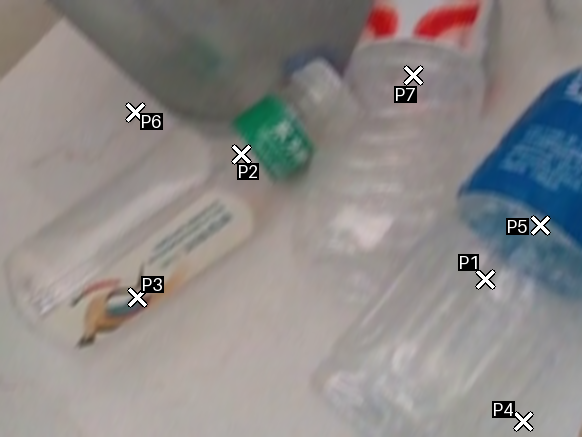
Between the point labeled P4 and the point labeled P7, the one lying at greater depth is the point labeled P7.
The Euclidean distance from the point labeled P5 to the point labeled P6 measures 0.325 m.
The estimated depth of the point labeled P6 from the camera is 0.514 m.
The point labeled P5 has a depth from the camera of 0.267 m.
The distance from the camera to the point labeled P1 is 0.265 m.
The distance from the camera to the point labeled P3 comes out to 0.376 m.
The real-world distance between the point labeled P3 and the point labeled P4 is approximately 0.190 m.
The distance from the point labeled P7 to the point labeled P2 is 0.094 m.
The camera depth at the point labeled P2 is 0.375 m.
